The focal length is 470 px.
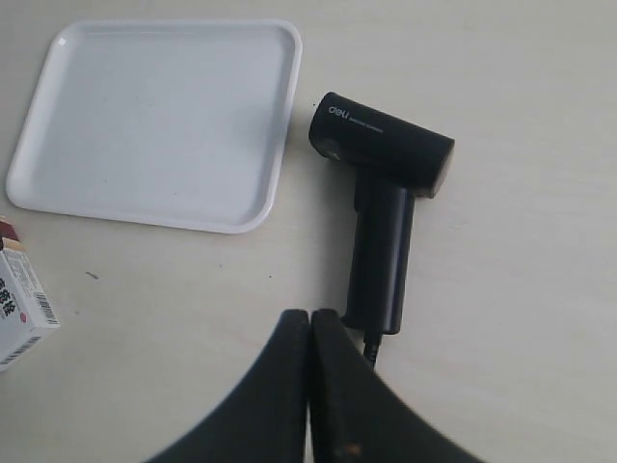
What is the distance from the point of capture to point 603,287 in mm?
317

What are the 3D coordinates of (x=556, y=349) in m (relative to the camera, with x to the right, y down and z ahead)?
(0.163, 0.089, 0.313)

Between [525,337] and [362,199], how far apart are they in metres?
0.142

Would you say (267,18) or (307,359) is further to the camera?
(267,18)

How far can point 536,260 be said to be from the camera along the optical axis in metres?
0.332

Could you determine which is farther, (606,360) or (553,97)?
(553,97)

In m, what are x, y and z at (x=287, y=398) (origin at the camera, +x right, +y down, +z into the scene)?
(-0.003, 0.030, 0.077)

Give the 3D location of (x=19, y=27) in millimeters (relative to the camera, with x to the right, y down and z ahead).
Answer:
(-311, -202, 519)

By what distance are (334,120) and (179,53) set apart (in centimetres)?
21.0

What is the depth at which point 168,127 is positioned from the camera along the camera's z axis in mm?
437

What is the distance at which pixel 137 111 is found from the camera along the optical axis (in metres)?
0.451

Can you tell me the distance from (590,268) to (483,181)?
9.1 cm

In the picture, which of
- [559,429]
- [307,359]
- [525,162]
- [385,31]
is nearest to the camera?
[307,359]

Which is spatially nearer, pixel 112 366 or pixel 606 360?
pixel 606 360

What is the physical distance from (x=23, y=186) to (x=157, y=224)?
0.156 meters

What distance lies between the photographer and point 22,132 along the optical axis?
0.473 metres

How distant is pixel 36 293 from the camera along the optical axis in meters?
0.413

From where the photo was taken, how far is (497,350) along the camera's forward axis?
321 millimetres

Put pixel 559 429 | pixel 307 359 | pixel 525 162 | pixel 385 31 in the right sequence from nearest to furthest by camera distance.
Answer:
pixel 307 359, pixel 559 429, pixel 525 162, pixel 385 31

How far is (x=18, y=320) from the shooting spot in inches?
15.44

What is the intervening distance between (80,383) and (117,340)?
0.045 metres

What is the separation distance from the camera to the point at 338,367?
8.8 centimetres

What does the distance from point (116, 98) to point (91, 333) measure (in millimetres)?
219
